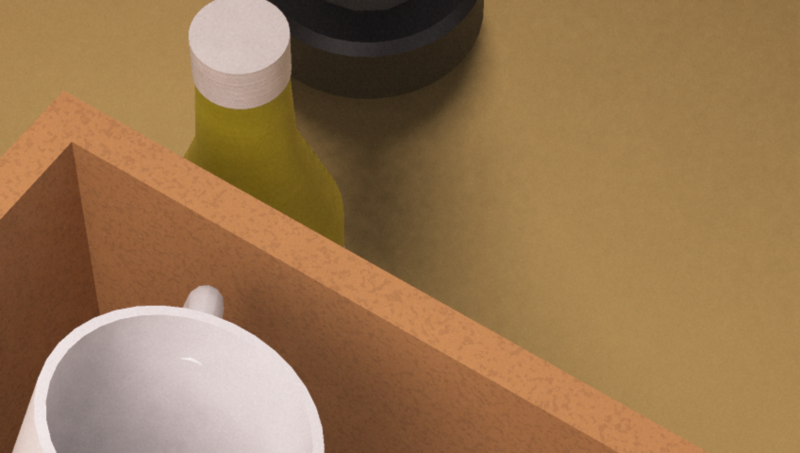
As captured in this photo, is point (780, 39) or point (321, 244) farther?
point (780, 39)

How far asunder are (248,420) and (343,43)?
34.2 cm

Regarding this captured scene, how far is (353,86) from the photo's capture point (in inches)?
40.91

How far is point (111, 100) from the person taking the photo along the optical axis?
1.049 m

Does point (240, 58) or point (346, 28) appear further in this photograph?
point (346, 28)

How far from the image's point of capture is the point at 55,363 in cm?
66.4

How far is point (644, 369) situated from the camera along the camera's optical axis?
0.979 metres

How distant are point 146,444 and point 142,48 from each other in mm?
363

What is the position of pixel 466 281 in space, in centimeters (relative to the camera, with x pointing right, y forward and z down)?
(2.5, 100.1, 2.1)

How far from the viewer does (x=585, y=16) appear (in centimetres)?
107.5

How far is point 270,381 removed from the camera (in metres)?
0.691

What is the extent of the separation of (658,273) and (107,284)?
264 mm

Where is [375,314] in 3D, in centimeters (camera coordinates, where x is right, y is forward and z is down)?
(-0.7, 73.1, 2.5)

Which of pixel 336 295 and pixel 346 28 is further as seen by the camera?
pixel 346 28

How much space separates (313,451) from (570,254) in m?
0.352

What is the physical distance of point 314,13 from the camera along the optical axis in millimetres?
1030

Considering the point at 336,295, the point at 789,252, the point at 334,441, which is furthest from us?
the point at 789,252

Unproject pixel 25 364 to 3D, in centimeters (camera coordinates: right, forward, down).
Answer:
(-11.6, 81.1, 4.3)

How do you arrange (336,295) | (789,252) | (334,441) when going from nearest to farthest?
(336,295)
(334,441)
(789,252)

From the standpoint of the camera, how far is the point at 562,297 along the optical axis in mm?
997

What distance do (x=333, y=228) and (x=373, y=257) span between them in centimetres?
16.6

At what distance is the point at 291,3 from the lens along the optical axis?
103.3cm
